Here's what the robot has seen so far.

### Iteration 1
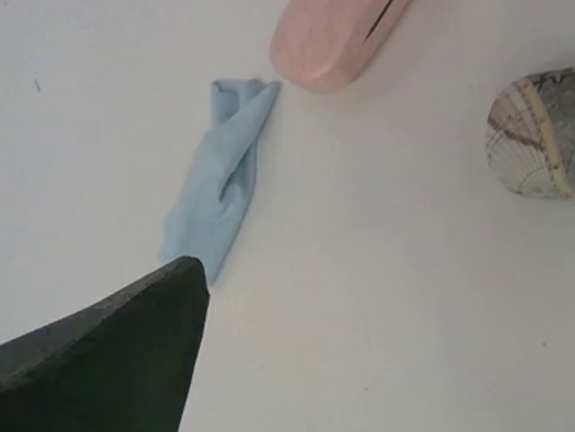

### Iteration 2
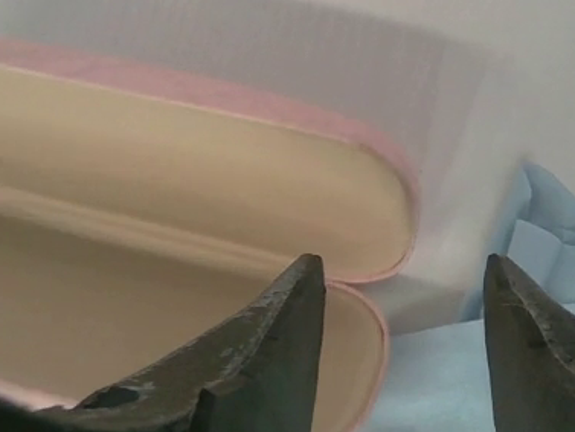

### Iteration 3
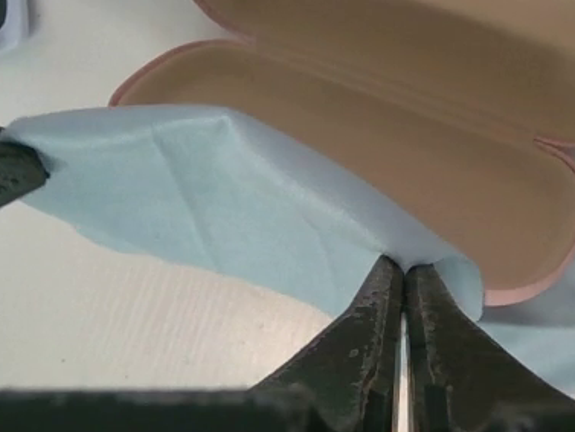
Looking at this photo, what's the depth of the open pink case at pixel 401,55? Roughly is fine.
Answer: 205 millimeters.
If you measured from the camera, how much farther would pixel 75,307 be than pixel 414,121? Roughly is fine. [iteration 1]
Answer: 109 millimeters.
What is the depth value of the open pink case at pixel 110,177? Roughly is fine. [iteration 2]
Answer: 207 millimeters.
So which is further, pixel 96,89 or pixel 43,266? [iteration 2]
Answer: Pixel 43,266.
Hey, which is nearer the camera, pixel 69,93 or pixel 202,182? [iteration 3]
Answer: Pixel 202,182.
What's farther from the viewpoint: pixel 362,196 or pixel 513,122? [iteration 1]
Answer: Pixel 362,196.
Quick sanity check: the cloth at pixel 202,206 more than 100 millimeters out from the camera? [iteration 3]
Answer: Yes.
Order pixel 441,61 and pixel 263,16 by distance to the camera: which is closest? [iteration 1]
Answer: Pixel 441,61.
